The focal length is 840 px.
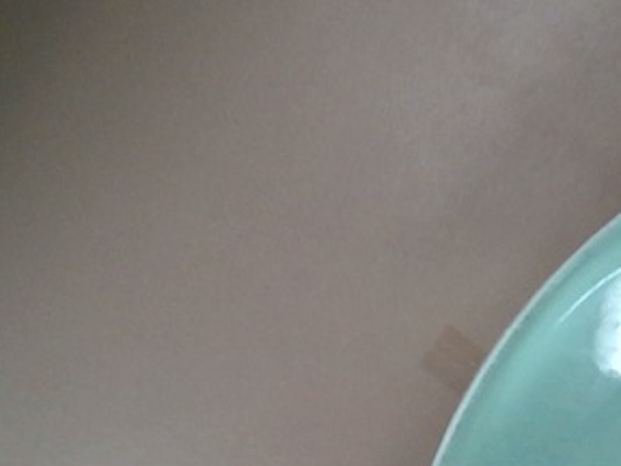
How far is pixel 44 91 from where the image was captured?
0.368 m

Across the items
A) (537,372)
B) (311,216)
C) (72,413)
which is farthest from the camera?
(72,413)

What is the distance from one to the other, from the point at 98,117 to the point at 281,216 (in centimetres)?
8.5

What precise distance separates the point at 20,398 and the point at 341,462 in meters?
0.160

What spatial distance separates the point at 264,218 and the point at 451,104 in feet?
0.295

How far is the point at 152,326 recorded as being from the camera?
1.243ft

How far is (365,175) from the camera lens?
0.325 meters

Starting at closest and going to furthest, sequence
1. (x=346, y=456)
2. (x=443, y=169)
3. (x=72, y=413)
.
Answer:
(x=443, y=169)
(x=346, y=456)
(x=72, y=413)

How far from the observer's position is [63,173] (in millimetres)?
375

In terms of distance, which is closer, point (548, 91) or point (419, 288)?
point (548, 91)

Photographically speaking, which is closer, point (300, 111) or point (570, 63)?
point (570, 63)

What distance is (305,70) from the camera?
12.74 inches

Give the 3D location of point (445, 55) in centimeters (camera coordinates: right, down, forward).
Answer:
(4.9, -6.4, 30.3)

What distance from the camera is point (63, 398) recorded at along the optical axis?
40.8 centimetres

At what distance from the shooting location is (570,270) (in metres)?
0.146

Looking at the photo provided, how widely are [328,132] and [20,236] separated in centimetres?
15.2

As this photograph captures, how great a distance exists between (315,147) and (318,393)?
10.5 cm

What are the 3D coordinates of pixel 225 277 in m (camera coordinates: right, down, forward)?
(-0.034, 0.019, 0.359)

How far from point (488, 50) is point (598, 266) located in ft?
0.539

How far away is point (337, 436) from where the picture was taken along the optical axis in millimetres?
360

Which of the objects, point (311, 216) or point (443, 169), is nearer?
point (443, 169)

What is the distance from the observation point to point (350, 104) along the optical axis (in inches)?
12.62

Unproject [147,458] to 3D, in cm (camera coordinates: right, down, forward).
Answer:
(-7.5, 10.5, 40.0)
